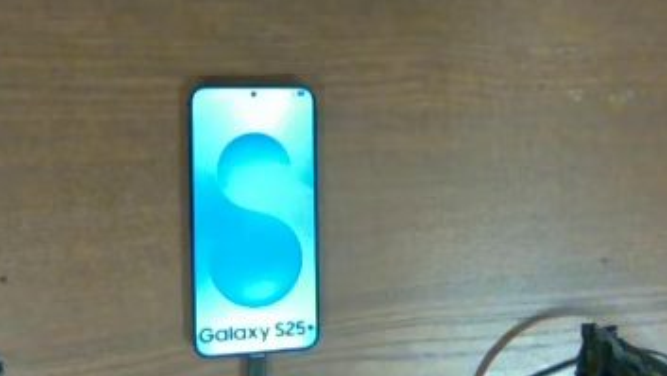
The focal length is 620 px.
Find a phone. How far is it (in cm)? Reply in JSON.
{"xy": [254, 240], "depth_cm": 36.2}
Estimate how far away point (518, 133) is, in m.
0.41
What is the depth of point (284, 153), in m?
0.36
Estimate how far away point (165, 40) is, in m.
0.36
